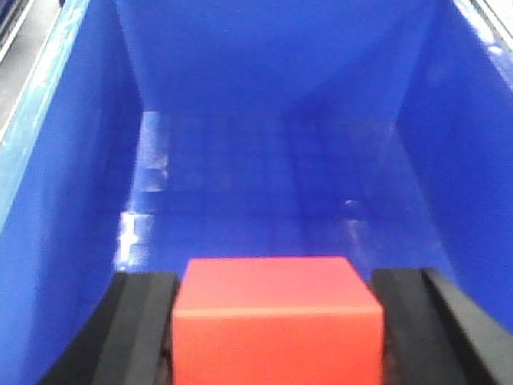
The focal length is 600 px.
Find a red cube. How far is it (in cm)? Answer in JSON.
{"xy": [278, 336], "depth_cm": 9.3}
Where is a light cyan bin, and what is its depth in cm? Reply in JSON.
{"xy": [214, 108], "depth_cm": 65.2}
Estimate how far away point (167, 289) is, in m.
0.103
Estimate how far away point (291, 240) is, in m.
0.521
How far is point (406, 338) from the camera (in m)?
0.092
